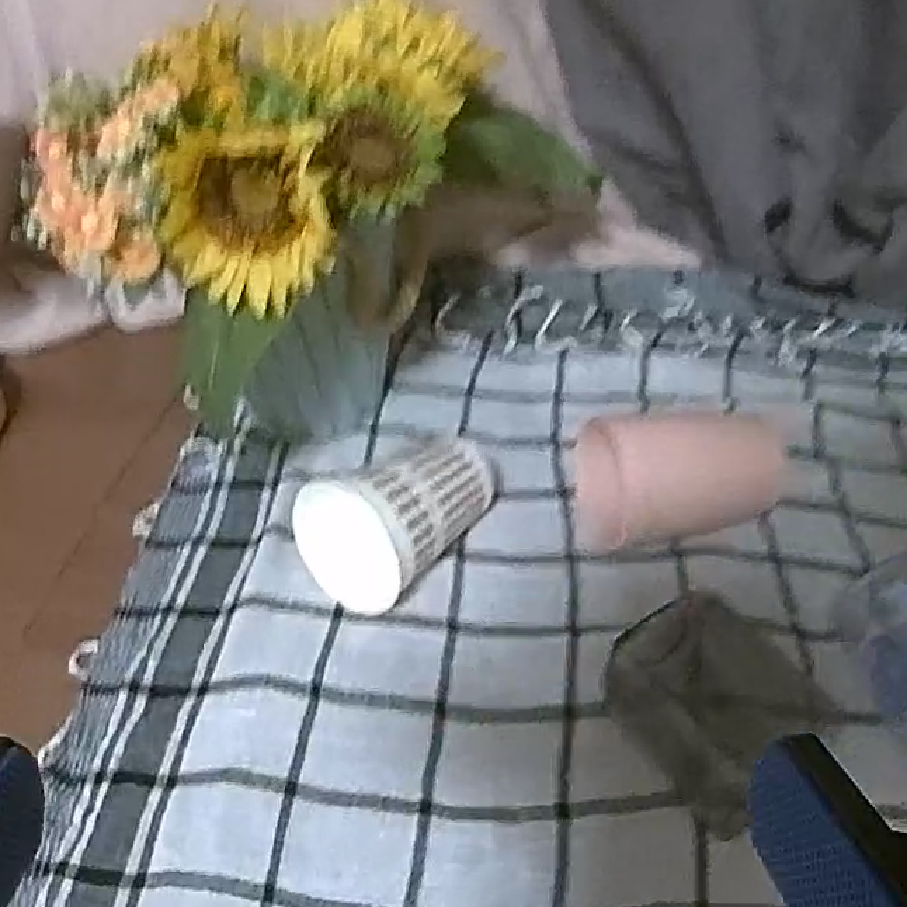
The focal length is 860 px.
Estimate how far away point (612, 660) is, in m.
0.41
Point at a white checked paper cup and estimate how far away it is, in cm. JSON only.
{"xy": [369, 535], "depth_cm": 41.9}
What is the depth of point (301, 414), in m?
0.55
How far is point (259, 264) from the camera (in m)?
0.41
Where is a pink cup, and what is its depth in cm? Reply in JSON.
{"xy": [657, 478], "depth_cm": 42.5}
